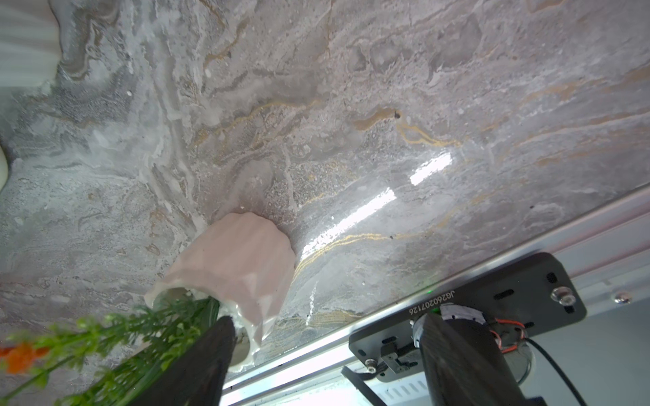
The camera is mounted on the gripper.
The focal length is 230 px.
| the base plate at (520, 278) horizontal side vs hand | Right |
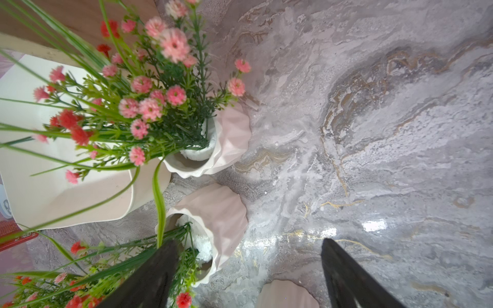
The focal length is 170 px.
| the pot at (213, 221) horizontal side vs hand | Left |
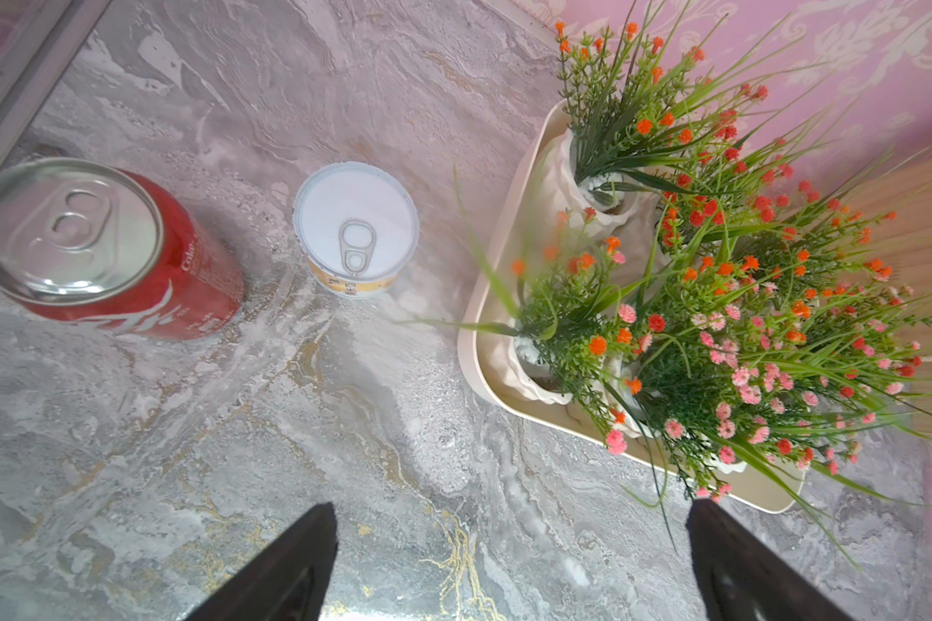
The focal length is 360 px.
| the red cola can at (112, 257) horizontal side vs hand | Left |
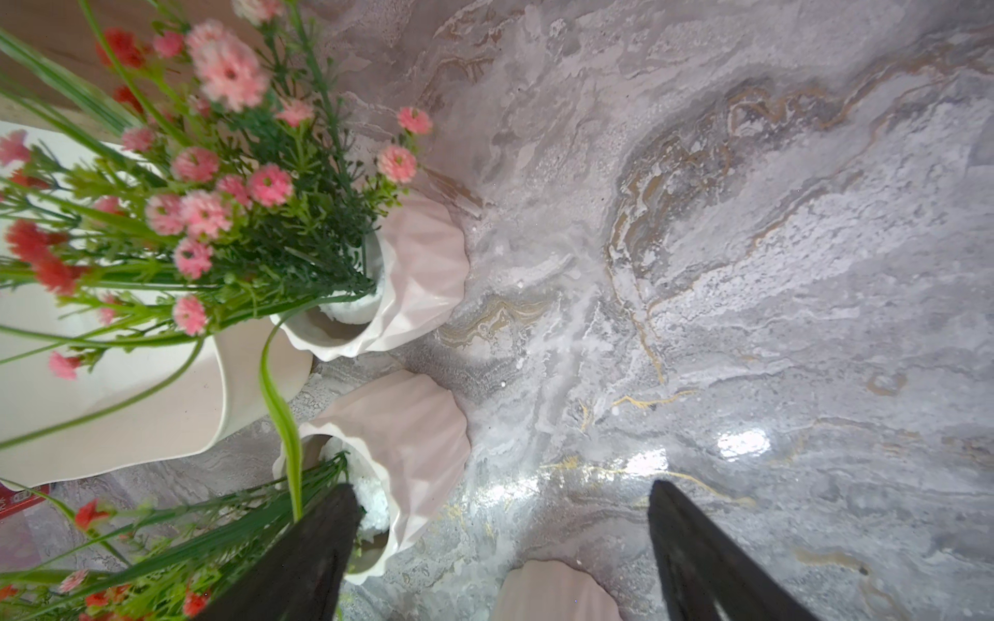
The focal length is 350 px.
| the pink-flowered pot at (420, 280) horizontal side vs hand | Left |
